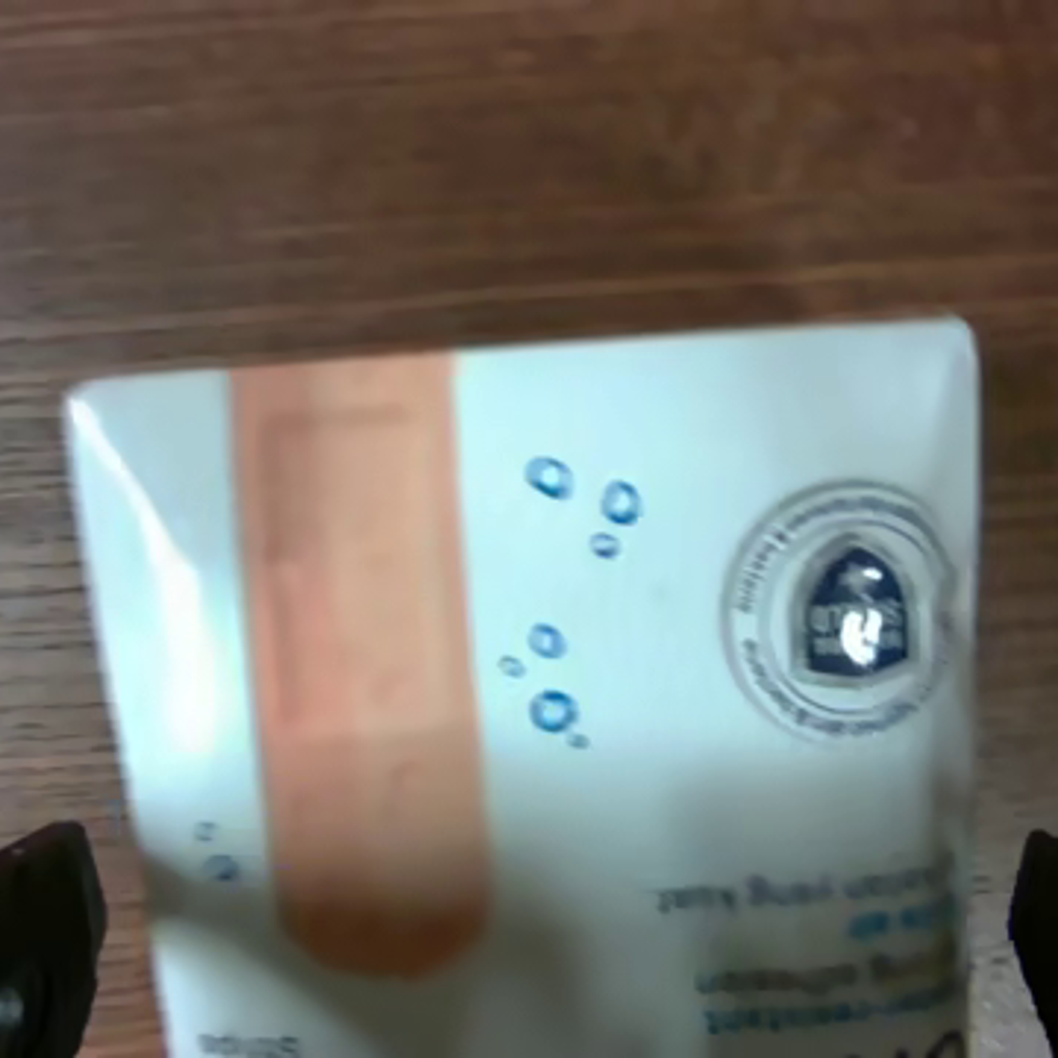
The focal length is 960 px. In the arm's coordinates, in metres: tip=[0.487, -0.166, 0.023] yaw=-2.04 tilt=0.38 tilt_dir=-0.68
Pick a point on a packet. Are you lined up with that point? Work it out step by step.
Packet: at (536, 592)
Going straight down, the gripper lands at: (580, 875)
Gap right in the picture ≈ -0.005 m
Gap up in the picture ≈ 0.029 m
Picture right, in the arm's axes = (cos(yaw), sin(yaw)) = (cos(-2.04), sin(-2.04)) = (-0.452, -0.892)
Picture up, in the arm's axes = (-sin(yaw), cos(yaw)) = (0.892, -0.452)
Move = gap right * picture right + gap up * picture up = -0.005 * (-0.452, -0.892) + 0.029 * (0.892, -0.452) = (0.028, -0.009) m
Target = tip + move = (0.487, -0.166) + (0.028, -0.009) = (0.515, -0.175) m
Distance to move = sqrt(0.028^2 + (-0.009)^2) = 0.029 m
Lined up (within 0.02 m)? 0.029 >= 0.02, so no
